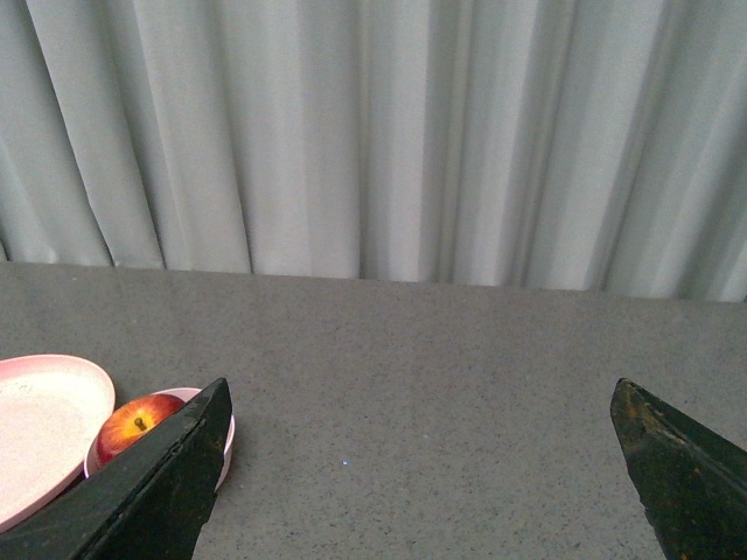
How far in front of the tool tip does the apple at (138, 424) sit along the gripper's axis, ignoring sideways offset, in inches? Roughly is fine.
7 inches
I'm aiming for the apple at (138, 424): left or right from here?
left
